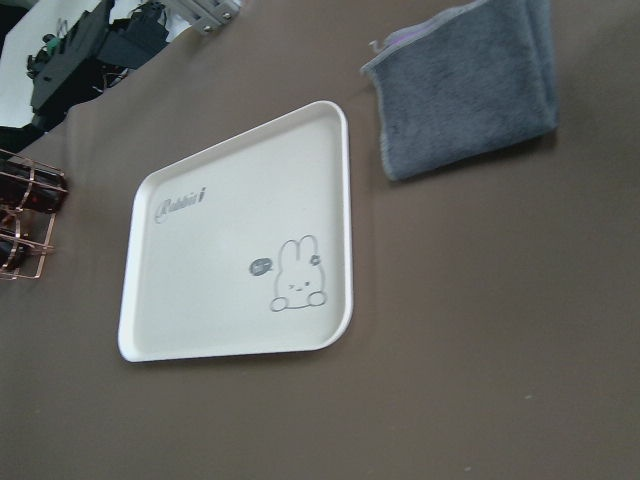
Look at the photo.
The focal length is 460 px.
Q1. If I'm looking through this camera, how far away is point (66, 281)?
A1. 27.5 in

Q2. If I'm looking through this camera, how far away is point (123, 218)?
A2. 24.9 in

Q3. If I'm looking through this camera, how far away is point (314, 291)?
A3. 15.6 in

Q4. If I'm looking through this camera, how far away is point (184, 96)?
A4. 23.3 in

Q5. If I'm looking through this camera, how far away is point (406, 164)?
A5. 14.2 in

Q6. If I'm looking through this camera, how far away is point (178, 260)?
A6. 20.9 in

